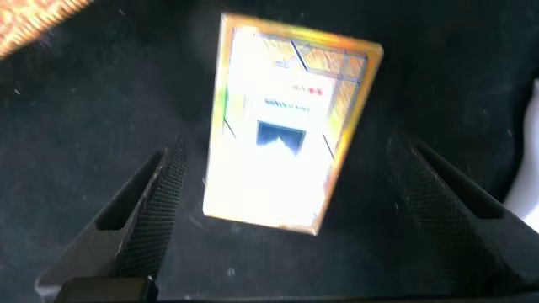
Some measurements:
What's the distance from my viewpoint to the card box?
It's 11.6 cm away.

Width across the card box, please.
It's about 6.0 cm across.

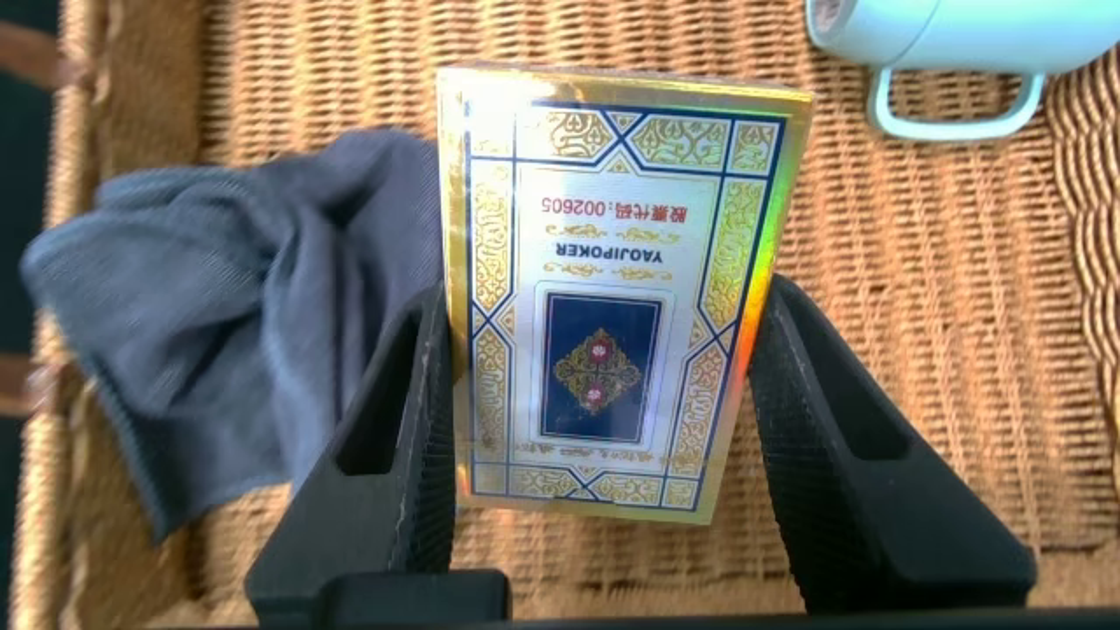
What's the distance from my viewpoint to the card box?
It's 9.3 cm away.

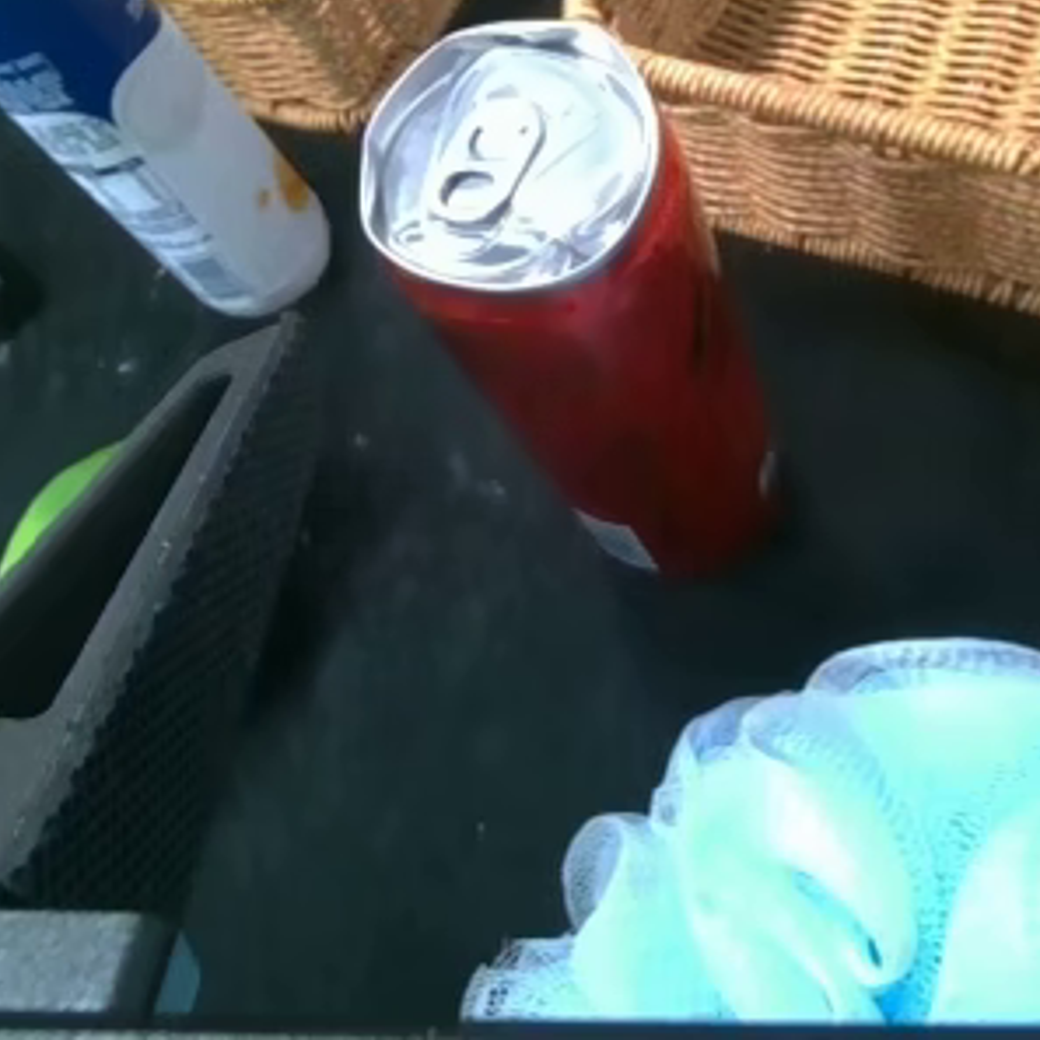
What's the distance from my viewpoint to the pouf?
It's 16.8 cm away.

